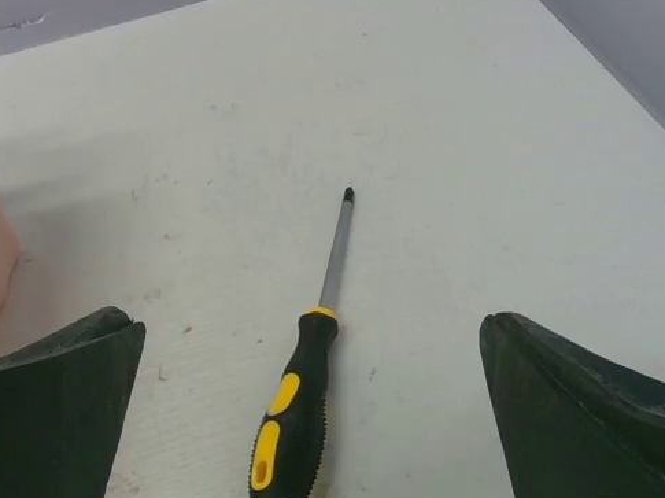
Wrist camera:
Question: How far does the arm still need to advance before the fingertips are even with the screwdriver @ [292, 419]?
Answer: That'd be 2.7 centimeters.

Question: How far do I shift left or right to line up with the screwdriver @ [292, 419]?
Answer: 0.8 centimeters left, approximately.

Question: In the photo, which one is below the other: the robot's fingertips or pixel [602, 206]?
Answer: The robot's fingertips appear below pixel [602, 206] in the photo.

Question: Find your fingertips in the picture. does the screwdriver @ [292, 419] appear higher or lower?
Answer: The screwdriver @ [292, 419] is lower in the picture.

